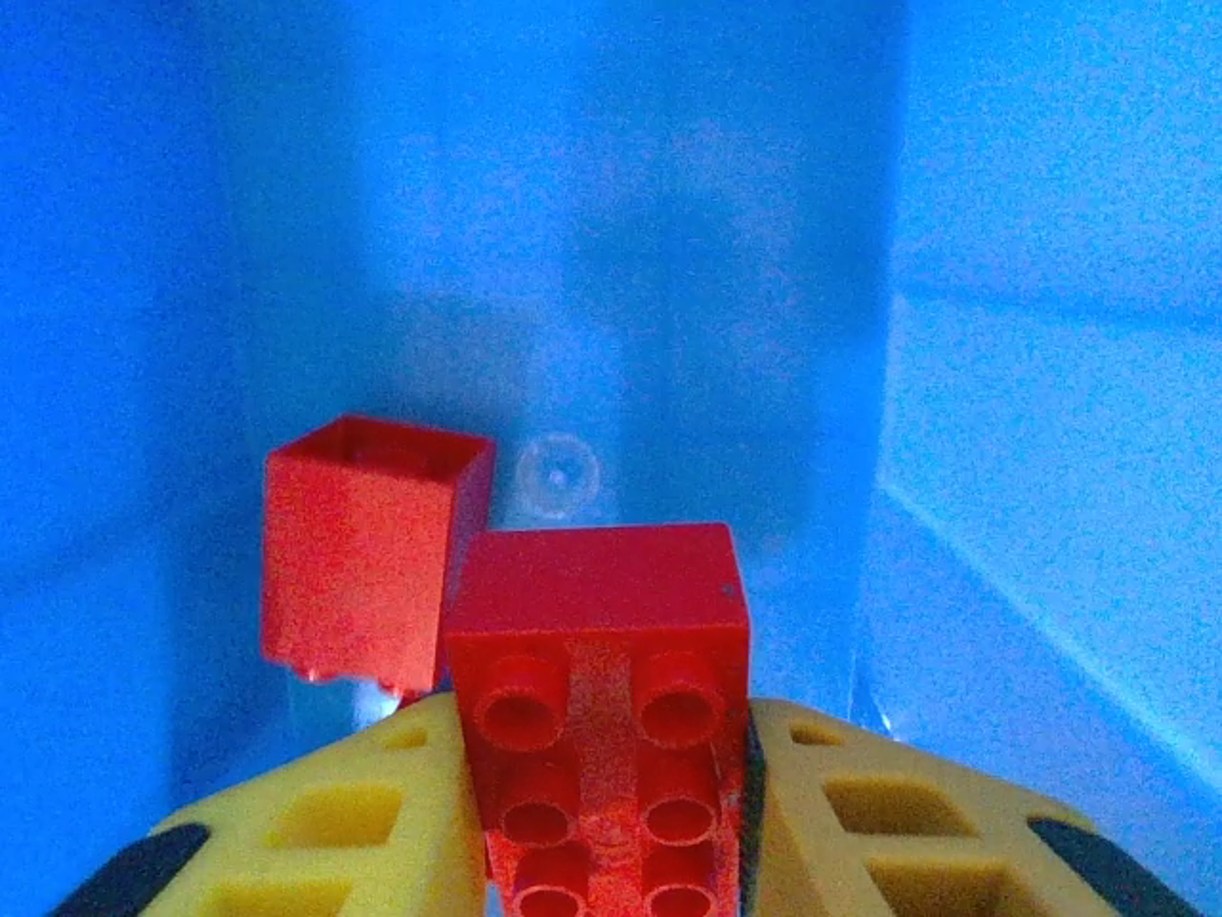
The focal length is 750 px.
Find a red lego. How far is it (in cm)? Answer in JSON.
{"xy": [375, 501], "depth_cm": 12.5}
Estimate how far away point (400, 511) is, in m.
0.12
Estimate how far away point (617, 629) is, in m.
0.08
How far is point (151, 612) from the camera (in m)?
0.13
